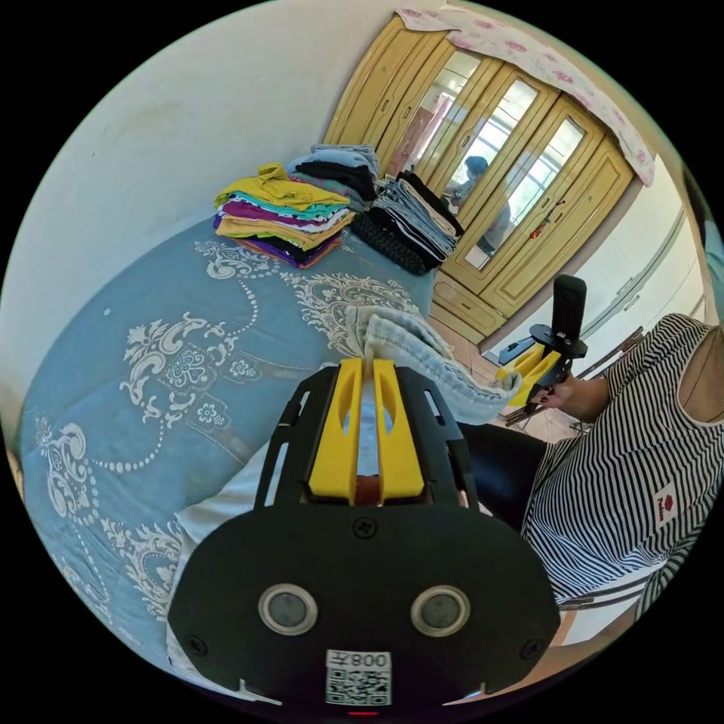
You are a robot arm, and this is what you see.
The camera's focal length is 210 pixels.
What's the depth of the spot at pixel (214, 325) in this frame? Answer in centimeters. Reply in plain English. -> Along the camera's viewing axis, the spot at pixel (214, 325) is 50.4 centimeters out.
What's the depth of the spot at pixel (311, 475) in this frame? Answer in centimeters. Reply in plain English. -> Along the camera's viewing axis, the spot at pixel (311, 475) is 6.6 centimeters out.
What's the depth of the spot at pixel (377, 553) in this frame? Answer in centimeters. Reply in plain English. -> Along the camera's viewing axis, the spot at pixel (377, 553) is 4.2 centimeters out.
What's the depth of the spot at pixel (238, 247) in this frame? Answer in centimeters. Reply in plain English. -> Along the camera's viewing axis, the spot at pixel (238, 247) is 69.6 centimeters out.
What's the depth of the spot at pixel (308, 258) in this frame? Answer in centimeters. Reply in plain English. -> Along the camera's viewing axis, the spot at pixel (308, 258) is 72.5 centimeters out.
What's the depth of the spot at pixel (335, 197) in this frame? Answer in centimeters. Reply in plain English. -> Along the camera's viewing axis, the spot at pixel (335, 197) is 68.2 centimeters out.
